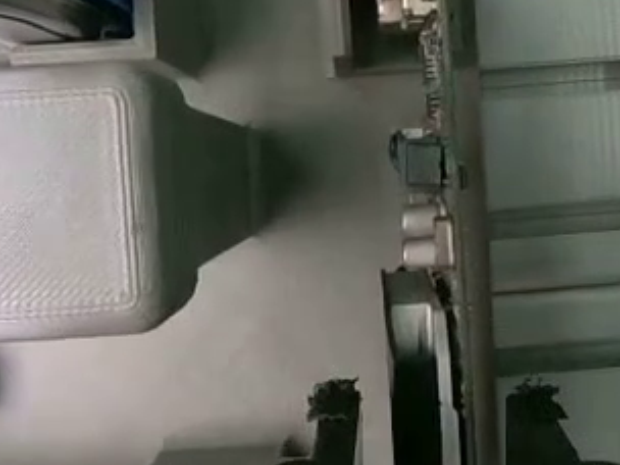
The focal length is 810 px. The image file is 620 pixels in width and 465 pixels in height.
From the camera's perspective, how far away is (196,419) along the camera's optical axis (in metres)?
0.231

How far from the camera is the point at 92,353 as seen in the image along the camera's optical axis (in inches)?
9.12

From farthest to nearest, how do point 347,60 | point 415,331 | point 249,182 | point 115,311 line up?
point 249,182 > point 347,60 > point 415,331 > point 115,311

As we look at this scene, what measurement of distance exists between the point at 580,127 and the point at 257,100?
0.091 metres

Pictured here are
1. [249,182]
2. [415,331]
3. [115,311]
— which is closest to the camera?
[115,311]

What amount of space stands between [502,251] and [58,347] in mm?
127

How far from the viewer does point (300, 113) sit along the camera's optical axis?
0.222m

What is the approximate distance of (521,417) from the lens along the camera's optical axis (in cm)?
13.5

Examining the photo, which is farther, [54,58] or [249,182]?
[249,182]

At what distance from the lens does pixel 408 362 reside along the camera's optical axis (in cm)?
15.0

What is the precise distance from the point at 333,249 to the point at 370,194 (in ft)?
0.060

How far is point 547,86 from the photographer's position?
22.1 cm

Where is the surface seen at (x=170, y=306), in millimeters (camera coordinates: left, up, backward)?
(15, -8, -88)

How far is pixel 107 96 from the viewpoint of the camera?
8.3cm

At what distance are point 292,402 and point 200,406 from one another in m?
0.026

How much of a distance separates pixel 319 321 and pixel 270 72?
0.070 metres

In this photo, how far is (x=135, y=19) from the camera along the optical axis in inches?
7.24

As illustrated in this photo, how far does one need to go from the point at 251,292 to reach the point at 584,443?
0.105 meters

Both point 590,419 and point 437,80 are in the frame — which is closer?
point 437,80

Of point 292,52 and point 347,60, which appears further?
point 292,52

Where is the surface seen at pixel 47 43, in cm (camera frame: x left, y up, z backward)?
(6.0, 4.3, -18.7)

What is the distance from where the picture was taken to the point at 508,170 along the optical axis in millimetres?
224

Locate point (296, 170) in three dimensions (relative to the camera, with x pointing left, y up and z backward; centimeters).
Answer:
(0.3, 1.7, -22.4)
